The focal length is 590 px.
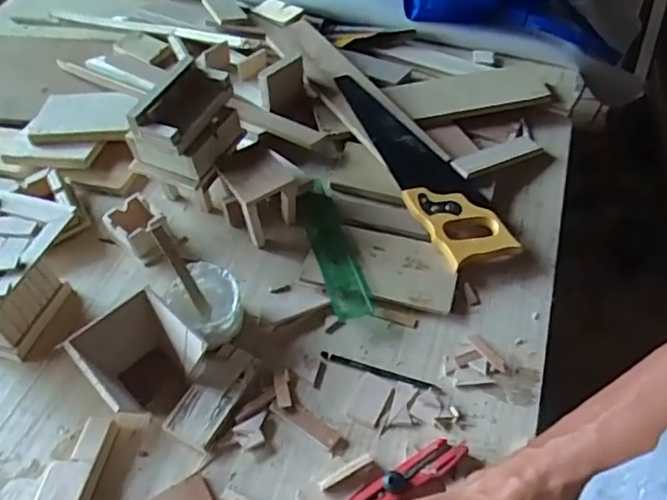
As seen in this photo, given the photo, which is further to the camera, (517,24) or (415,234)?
(517,24)

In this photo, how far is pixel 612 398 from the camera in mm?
414

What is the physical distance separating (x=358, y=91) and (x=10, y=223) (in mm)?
548

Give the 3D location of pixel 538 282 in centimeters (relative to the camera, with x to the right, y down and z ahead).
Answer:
(26.3, 4.2, 75.2)

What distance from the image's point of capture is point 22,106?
1053 mm

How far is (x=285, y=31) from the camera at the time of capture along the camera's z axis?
1.060 m

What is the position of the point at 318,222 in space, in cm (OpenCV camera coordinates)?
(-2.0, -3.9, 80.8)

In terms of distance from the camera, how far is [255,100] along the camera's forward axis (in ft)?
3.181

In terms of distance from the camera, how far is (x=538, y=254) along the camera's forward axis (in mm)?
772

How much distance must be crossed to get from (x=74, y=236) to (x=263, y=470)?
1.460 feet

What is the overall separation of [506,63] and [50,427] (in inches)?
36.21

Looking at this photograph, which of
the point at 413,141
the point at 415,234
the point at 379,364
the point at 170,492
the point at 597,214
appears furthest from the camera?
the point at 597,214

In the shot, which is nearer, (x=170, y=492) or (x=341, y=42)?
(x=170, y=492)

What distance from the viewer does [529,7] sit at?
3.661 feet

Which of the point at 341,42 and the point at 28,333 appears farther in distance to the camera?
the point at 341,42

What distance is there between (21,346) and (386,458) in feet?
1.504

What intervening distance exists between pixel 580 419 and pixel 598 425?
0.046 feet

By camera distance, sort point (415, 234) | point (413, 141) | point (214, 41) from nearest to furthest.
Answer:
point (415, 234)
point (413, 141)
point (214, 41)

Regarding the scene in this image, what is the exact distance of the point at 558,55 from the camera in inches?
42.35

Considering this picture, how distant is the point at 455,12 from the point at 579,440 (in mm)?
906

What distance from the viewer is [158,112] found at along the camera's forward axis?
750 mm

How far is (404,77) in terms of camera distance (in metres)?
1.032

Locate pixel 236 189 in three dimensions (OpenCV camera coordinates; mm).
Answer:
(-125, -77, 751)
